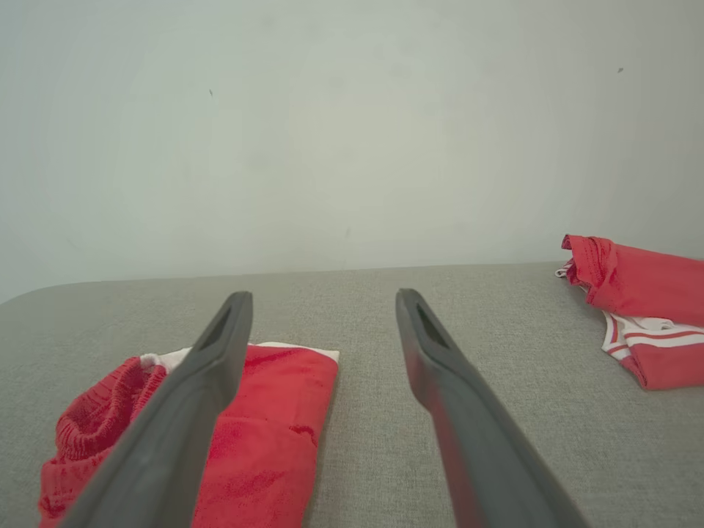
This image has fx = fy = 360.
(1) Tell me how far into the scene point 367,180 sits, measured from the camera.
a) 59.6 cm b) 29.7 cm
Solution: a) 59.6 cm
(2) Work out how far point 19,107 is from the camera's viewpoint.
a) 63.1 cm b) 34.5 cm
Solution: a) 63.1 cm
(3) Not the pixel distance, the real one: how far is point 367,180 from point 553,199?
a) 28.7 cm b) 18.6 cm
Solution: a) 28.7 cm
